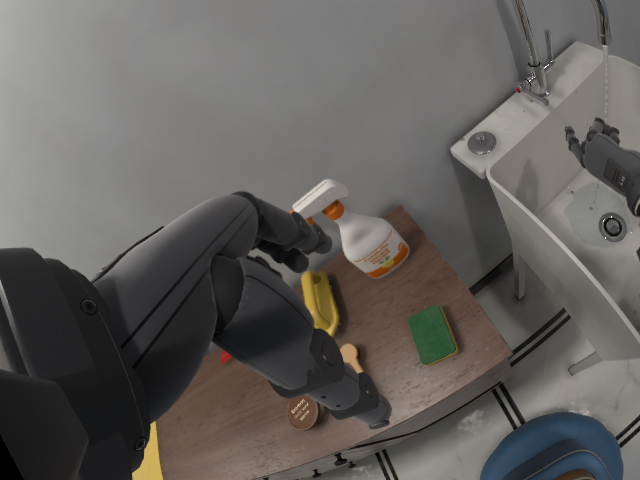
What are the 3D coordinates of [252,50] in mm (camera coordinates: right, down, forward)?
(-103, -289, 391)

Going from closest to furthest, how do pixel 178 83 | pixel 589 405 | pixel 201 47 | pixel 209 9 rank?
pixel 209 9
pixel 201 47
pixel 178 83
pixel 589 405

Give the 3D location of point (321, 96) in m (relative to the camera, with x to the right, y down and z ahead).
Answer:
(0.003, -0.246, 0.478)

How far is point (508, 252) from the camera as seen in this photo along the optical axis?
3.616ft

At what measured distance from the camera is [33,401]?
15mm

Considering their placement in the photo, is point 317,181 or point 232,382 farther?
point 232,382

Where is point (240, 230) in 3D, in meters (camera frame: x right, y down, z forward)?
(-0.029, -0.003, 0.106)

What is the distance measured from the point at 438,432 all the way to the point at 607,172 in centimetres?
120.3

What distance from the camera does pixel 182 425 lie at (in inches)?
31.44

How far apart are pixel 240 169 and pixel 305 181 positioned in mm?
132

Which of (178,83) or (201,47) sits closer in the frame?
(201,47)

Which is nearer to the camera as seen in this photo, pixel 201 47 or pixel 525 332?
pixel 201 47

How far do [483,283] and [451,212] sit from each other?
0.59m

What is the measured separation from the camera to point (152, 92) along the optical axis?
379mm

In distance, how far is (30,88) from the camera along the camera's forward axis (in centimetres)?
27.8

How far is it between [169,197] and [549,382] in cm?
139.0

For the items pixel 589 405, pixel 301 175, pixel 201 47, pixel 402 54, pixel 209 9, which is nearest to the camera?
pixel 209 9

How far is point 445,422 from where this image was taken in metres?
1.04

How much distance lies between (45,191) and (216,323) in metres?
0.59

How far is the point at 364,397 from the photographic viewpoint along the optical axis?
11.5cm

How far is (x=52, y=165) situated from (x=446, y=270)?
763mm

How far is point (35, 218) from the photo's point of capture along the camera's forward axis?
41.4 centimetres

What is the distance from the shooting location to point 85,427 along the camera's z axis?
31 millimetres
